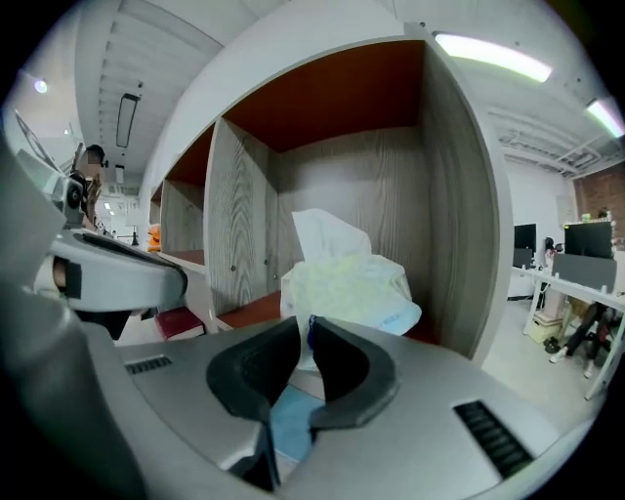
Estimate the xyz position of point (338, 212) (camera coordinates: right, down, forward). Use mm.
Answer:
(41, -51, 216)

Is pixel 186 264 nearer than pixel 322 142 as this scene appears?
Yes

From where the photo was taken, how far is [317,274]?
0.121 m

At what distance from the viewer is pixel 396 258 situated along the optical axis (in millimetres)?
182

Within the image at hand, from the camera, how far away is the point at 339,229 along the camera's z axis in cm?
14.1

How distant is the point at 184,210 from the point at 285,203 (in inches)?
13.04

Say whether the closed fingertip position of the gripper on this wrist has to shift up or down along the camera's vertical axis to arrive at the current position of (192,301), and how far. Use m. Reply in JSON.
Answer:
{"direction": "down", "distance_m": 0.175}

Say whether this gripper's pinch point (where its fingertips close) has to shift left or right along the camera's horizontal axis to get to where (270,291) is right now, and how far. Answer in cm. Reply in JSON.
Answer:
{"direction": "left", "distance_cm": 6.4}

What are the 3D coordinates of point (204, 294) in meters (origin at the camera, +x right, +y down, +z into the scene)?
(-0.368, 0.165, 0.432)

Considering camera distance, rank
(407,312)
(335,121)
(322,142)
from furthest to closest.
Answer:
(322,142) > (335,121) > (407,312)

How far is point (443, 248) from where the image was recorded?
0.119 metres

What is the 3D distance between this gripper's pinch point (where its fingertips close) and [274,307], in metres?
0.109

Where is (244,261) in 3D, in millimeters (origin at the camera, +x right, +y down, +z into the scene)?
(-96, 21, 201)

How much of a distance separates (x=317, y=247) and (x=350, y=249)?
31mm

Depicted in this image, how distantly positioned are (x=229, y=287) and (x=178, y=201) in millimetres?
352

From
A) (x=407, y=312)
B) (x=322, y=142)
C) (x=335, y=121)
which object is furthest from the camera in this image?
(x=322, y=142)

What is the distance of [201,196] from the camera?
385 millimetres

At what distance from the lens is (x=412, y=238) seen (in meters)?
0.171

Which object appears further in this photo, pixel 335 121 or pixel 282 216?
pixel 282 216

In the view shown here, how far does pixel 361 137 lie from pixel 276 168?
158 mm

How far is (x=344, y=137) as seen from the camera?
0.202 m

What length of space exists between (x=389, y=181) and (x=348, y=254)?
12.9 centimetres

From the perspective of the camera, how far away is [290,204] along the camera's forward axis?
0.828ft

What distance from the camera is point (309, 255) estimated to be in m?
0.136

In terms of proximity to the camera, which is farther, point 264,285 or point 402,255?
point 264,285

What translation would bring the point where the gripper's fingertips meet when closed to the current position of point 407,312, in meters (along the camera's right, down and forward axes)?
(0.100, 0.011, 0.015)

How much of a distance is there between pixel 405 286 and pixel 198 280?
1.950ft
